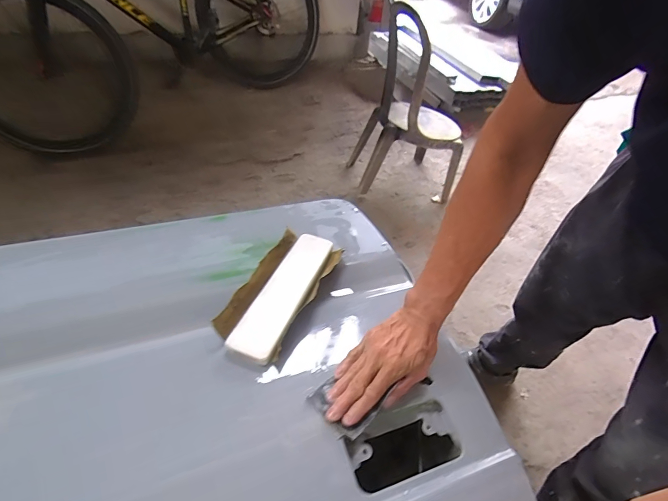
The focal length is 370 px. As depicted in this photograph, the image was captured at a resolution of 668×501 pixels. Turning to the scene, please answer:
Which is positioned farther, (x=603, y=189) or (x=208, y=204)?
(x=208, y=204)

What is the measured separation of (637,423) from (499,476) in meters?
0.266

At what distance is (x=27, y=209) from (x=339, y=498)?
5.649 ft

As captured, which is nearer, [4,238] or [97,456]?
[97,456]

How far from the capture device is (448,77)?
2.345 meters

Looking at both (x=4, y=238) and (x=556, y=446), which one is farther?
(x=4, y=238)

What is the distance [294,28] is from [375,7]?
473mm

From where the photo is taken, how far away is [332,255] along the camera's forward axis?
0.615m

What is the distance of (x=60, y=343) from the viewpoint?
18.73 inches

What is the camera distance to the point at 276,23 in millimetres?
2010

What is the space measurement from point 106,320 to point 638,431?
0.761 m

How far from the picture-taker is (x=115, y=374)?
458 millimetres

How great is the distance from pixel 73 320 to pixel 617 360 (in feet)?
4.997

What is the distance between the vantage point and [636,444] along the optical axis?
0.511 m

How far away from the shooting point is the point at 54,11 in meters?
1.523

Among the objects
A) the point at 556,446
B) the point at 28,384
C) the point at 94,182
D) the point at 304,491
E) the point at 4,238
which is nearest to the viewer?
the point at 304,491

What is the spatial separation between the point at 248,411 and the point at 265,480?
7.4 cm

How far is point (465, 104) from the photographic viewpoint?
7.895 ft

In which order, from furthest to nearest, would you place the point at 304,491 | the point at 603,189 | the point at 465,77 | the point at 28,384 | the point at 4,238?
the point at 465,77 → the point at 4,238 → the point at 603,189 → the point at 28,384 → the point at 304,491

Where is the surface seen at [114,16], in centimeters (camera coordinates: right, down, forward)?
(-93.0, -98.9, 154.5)

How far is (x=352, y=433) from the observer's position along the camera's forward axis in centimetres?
43.0

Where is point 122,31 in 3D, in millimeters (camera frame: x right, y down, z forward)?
(-962, -994, 1659)

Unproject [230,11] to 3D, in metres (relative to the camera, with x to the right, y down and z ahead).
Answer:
(-0.509, -1.177, 1.799)
